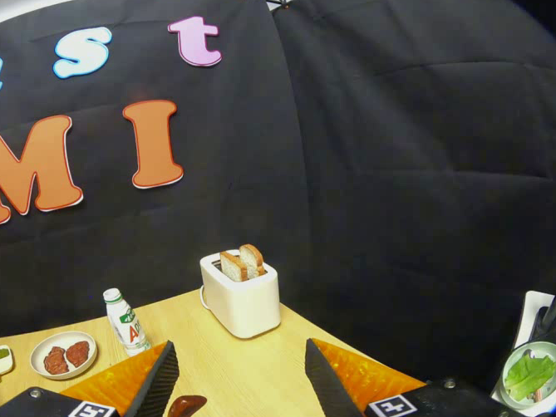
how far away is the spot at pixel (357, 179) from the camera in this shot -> The spot at pixel (357, 179) sits about 82.7 cm away.
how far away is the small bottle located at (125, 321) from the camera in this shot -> The small bottle located at (125, 321) sits about 42.5 cm away.
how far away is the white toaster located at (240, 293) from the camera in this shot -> The white toaster located at (240, 293) sits about 47.8 cm away.
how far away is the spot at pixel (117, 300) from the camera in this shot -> The spot at pixel (117, 300) sits about 42.4 cm away.
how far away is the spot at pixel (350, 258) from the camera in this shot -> The spot at pixel (350, 258) sits about 87.9 cm away.
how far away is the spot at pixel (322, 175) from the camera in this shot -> The spot at pixel (322, 175) sits about 93.1 cm away.
